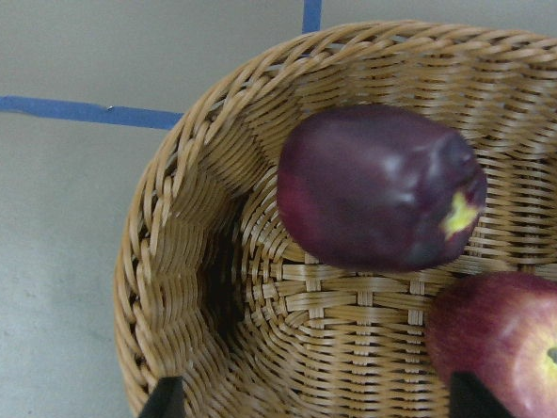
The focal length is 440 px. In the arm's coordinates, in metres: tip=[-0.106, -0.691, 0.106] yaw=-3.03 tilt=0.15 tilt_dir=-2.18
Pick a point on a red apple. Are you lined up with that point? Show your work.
Red apple: at (506, 327)
Going straight down, the gripper lands at: (287, 328)
Offset right in the picture ~ 0.093 m
Offset up in the picture ~ 0.011 m
Picture right, in the arm's axes = (cos(yaw), sin(yaw)) = (cos(-3.03), sin(-3.03)) = (-0.994, -0.111)
Picture up, in the arm's axes = (-sin(yaw), cos(yaw)) = (0.111, -0.994)
Move = offset right * picture right + offset up * picture up = 0.093 * (-0.994, -0.111) + 0.011 * (0.111, -0.994) = (-0.091, -0.021) m
New position = tip + move = (-0.106, -0.691) + (-0.091, -0.021) = (-0.197, -0.712) m
Distance to move = sqrt((-0.091)**2 + (-0.021)**2) = 0.093 m
Lined up (within 0.02 m)? 0.093 >= 0.02, so no
